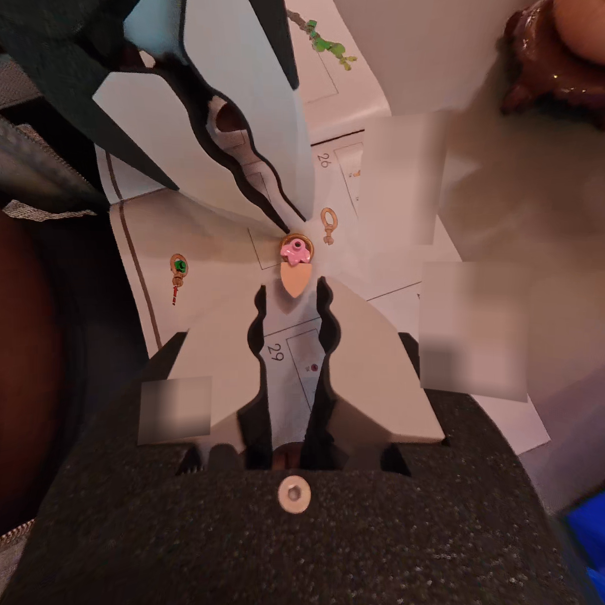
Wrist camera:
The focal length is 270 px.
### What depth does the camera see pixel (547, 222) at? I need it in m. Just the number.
0.164

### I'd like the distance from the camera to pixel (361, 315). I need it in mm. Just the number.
102

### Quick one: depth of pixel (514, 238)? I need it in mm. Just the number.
161

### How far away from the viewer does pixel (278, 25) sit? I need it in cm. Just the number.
9.2

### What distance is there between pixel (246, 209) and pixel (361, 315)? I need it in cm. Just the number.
7.5

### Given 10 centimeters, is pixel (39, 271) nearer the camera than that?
no

